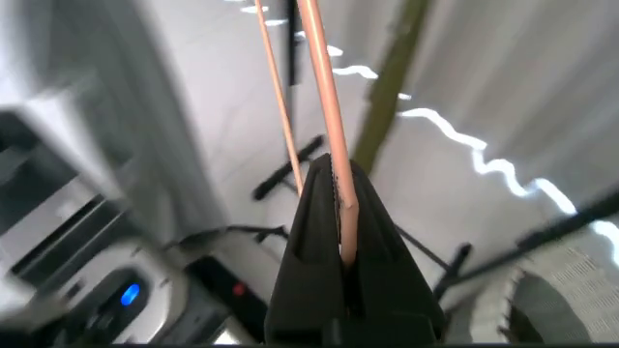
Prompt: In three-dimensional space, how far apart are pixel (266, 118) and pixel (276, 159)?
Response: 0.221 metres

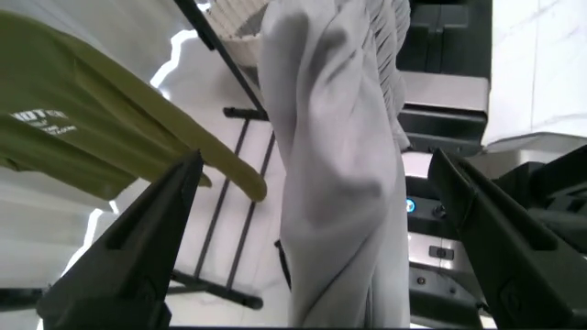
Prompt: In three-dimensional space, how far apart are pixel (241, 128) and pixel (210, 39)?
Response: 0.487 metres

